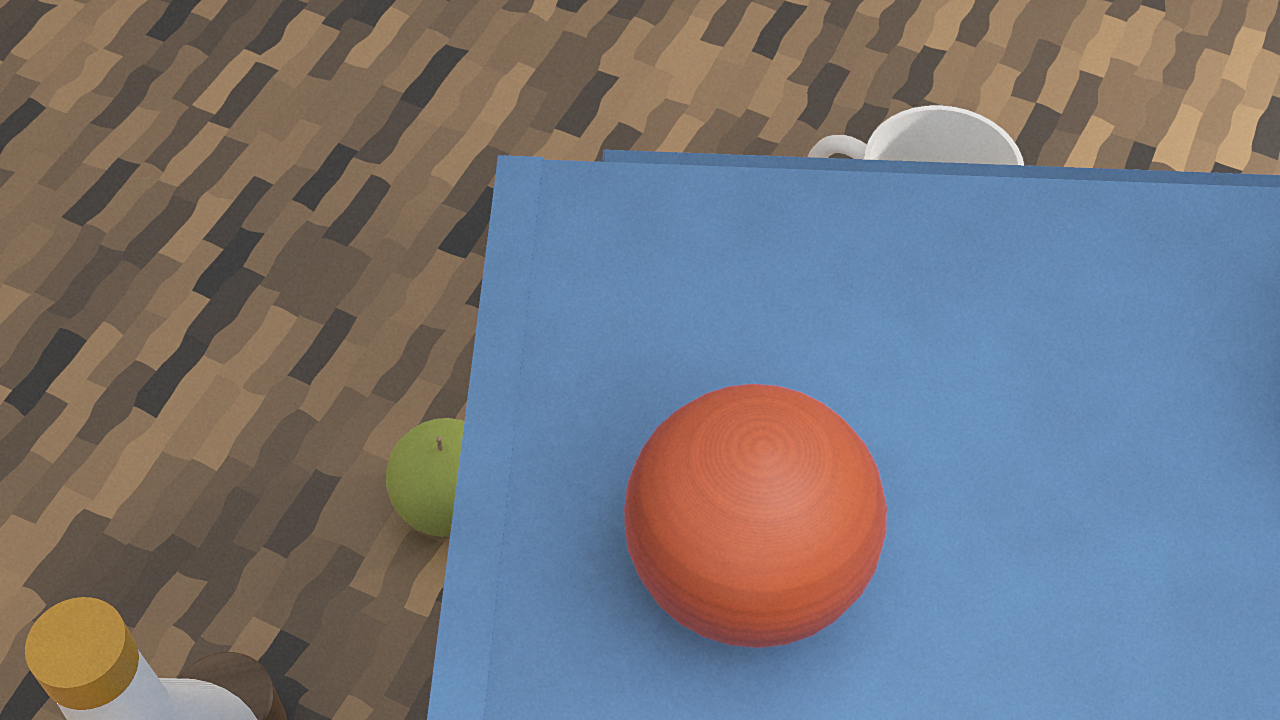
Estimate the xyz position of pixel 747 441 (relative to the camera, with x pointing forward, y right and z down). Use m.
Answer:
(0.337, 0.022, 0.017)

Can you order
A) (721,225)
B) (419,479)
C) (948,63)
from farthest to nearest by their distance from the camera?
(948,63) > (419,479) > (721,225)

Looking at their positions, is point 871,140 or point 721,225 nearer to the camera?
point 721,225

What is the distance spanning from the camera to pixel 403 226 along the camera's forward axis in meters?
0.981

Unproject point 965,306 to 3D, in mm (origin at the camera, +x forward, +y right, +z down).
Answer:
(426, 84, -14)

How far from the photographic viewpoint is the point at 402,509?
834 millimetres

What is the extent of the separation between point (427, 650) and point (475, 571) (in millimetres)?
461

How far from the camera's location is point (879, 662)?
370 millimetres

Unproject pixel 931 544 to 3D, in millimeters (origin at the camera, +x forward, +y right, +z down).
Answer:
(387, 68, 43)

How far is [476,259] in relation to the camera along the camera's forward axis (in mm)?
967

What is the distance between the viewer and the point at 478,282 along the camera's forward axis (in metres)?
0.957

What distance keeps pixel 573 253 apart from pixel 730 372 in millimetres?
55

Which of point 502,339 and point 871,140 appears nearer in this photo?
point 502,339

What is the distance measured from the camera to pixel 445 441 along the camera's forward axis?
831 mm

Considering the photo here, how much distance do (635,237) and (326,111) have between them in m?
0.637

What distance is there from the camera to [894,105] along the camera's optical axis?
1.037m

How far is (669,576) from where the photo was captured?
0.341 meters

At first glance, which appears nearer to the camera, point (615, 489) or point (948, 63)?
point (615, 489)

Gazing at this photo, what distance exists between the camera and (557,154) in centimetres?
101.3

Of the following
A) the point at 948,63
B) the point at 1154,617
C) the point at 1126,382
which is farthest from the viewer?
the point at 948,63

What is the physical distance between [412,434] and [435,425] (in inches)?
0.49

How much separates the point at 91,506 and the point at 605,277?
0.533 metres

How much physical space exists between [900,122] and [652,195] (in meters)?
0.467
